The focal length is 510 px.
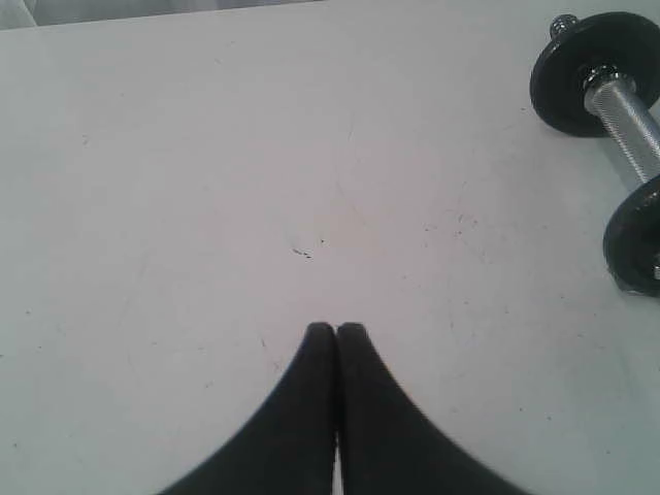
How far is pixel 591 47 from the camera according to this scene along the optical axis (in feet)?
1.136

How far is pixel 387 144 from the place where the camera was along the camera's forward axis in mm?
403

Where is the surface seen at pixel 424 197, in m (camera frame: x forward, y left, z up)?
(0.351, -0.067, 0.019)

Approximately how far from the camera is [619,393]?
234mm

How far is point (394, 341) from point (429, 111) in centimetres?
23.9

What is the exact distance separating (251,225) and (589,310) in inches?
8.19

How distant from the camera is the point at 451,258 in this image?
12.05 inches

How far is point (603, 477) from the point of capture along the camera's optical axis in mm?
207

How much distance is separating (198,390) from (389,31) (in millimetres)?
443

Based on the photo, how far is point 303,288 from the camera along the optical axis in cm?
29.6

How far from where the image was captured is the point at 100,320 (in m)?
0.291

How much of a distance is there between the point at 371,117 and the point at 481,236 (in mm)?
164

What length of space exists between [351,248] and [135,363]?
13.9cm

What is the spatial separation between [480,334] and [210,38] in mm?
466

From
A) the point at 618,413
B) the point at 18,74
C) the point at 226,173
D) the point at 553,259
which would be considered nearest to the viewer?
the point at 618,413

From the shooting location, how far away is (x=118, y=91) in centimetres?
50.2

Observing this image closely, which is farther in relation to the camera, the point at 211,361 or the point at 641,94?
the point at 641,94

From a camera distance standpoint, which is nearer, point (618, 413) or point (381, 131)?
point (618, 413)

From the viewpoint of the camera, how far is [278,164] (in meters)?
0.394

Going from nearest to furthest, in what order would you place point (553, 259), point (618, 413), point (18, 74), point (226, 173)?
point (618, 413) < point (553, 259) < point (226, 173) < point (18, 74)

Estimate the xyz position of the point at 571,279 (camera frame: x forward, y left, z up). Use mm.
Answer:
(287, -136, -31)

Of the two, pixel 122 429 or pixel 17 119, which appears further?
pixel 17 119

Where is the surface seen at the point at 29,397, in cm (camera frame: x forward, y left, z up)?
(25.7, 15.0, -8.7)
